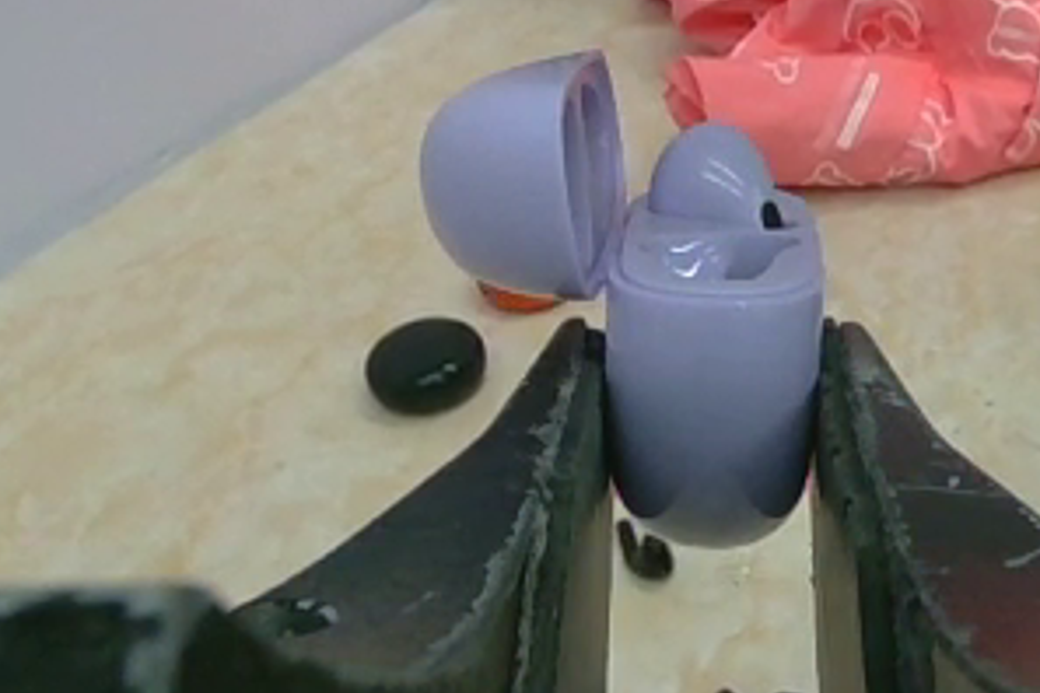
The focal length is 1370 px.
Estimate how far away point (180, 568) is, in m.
0.487
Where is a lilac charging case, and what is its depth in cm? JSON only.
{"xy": [705, 267], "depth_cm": 12.6}
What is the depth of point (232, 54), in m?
0.806
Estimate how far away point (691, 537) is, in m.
0.127
